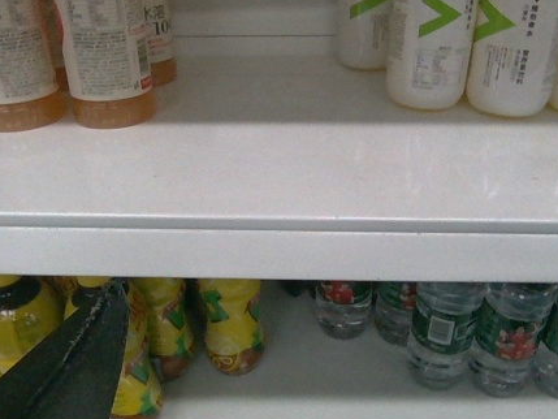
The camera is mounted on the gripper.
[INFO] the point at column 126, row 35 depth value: 379 mm
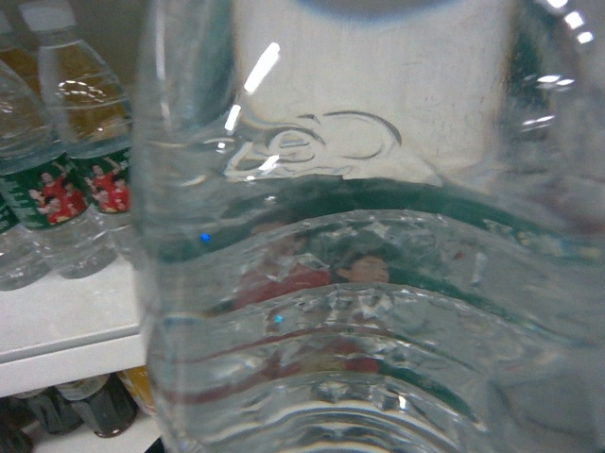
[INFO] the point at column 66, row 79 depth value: 288 mm
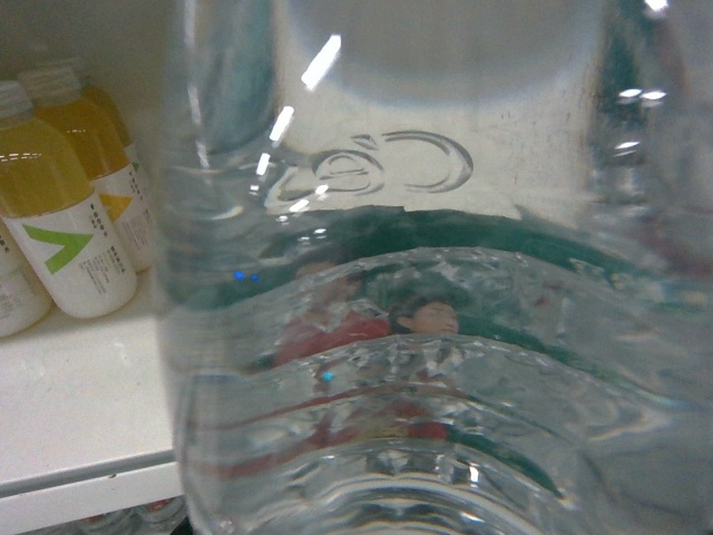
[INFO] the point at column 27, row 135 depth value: 312 mm
